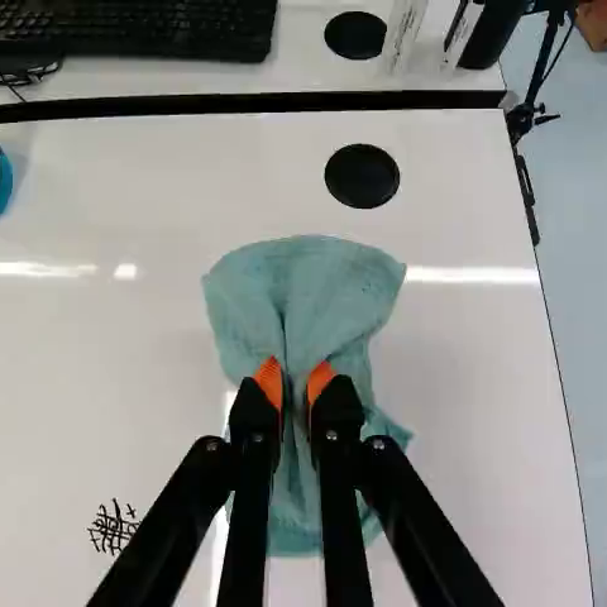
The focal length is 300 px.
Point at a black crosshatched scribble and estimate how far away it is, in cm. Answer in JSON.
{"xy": [113, 530], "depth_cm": 27.7}
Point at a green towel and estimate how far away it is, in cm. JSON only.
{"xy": [301, 300], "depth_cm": 17.7}
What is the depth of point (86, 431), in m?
0.298
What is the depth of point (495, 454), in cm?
28.7
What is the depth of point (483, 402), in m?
0.298
